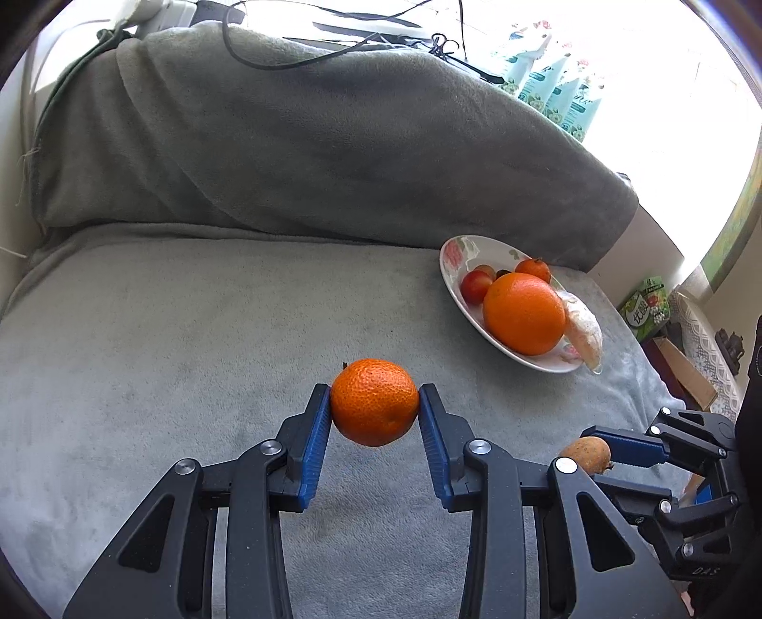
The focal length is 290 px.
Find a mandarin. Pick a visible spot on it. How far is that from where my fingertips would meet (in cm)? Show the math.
Where the fingertips would meet: pixel (374, 392), depth ≈ 13.1 cm
Mandarin: pixel (375, 402), depth ≈ 10.2 cm
Ahead = object depth − fingertip depth = 10.2 − 13.1 = -2.9 cm
Right of the fingertips ≈ 0.0 cm
Down from the fingertips ≈ -0.4 cm
Total distance = √(ahead² + right² + down²) = √((-2.9)² + 0.0² + (-0.4)²) = 2.9 cm
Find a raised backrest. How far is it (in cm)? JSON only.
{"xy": [310, 153], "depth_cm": 19.8}
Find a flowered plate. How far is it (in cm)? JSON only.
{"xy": [453, 259], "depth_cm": 26.9}
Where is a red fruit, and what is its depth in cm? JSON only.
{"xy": [475, 287], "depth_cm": 24.9}
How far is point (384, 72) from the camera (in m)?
0.154
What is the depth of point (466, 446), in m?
0.077
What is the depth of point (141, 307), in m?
0.166
